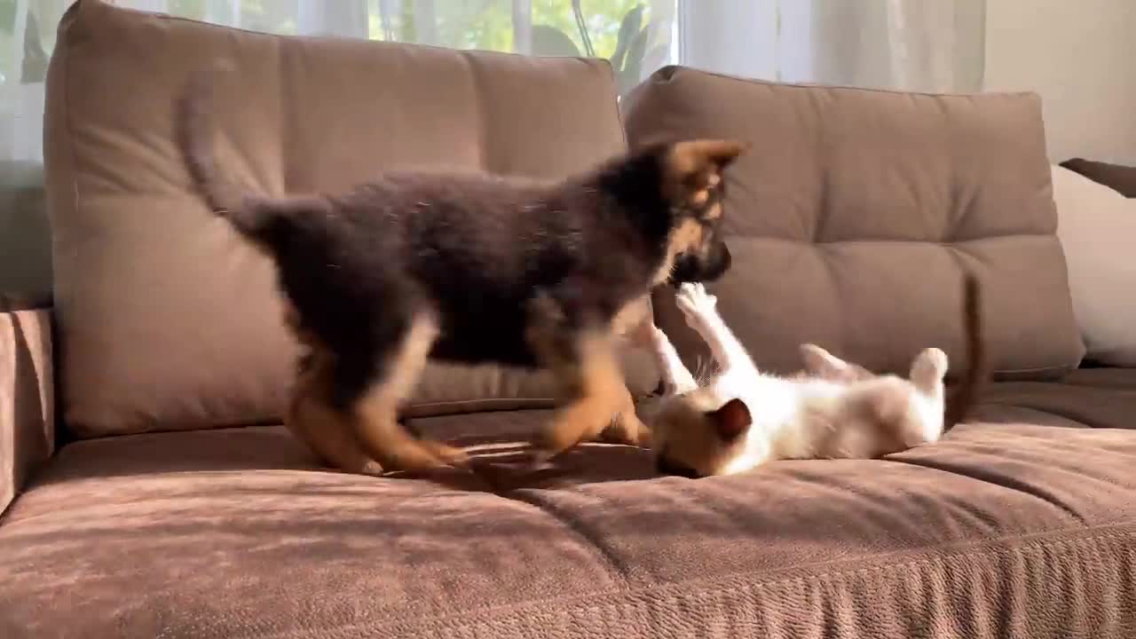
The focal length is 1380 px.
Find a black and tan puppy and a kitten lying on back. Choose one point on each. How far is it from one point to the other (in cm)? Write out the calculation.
Black and tan puppy: pixel (471, 280), depth ~ 128.1 cm
Kitten lying on back: pixel (795, 403), depth ~ 145.3 cm
Offset across the image ~ 35.1 cm
Depth offset = 145.3 - 128.1 = 17.2 cm
Straight-line distance = sqrt(offset across the image**2 + depth offset**2) = sqrt(35.1**2 + 17.2**2) = 39.1 cm
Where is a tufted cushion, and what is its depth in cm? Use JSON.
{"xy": [877, 221], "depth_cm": 187.4}
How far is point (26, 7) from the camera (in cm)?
177.7
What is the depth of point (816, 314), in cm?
176.3
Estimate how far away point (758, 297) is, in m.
1.737
